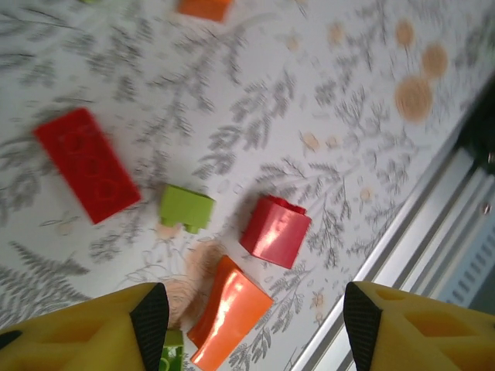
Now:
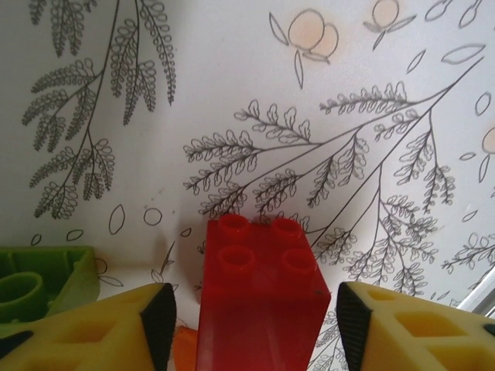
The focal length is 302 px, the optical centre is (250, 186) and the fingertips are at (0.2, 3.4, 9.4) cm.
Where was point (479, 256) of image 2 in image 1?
[360, 250]
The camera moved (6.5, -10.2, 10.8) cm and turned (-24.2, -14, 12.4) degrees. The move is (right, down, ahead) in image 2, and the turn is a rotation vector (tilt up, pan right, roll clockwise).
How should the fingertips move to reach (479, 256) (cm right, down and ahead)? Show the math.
Match in image 1: (360, 250)
Lens distortion: small
Corrected for the turn = (360, 250) rotated by (24.2, 14, -12.4) degrees = (456, 82)
Parallax in y = 82 - 256 = -174 px
Pixels from centre = 82 - 186 = -104 px
Depth = (focal length * move down - pixels from centre * move ahead) / parallax = (302 * (-10.2) - (-104) * 10.8) / (-174) = (-3080.4 - (-1123.2)) / (-174) = -1957.2 / (-174) = 11.2 cm
Right of the camera ~ 8.6 cm
Down from the camera ~ 2.7 cm
Offset = (right, down, depth) - fingertips = (8.6, 2.7, 11.2) - (0.2, 3.4, 9.4) = (8.4, -0.7, 1.8) cm
Between the fingers? no
